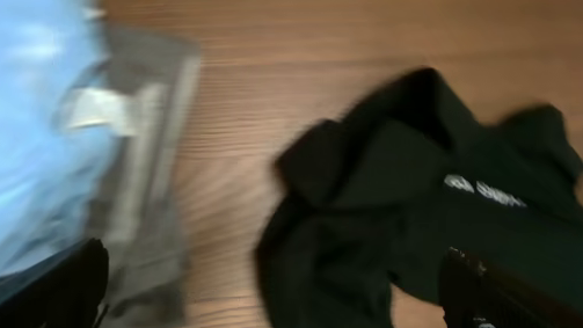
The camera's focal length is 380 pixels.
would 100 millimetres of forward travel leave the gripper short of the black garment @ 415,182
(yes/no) Yes.
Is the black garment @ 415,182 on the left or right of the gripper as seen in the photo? right
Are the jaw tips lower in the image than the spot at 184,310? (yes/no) No.
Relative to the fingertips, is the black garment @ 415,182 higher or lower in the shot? Higher.
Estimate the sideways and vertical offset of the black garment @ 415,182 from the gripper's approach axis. 120 millimetres to the right and 113 millimetres down.
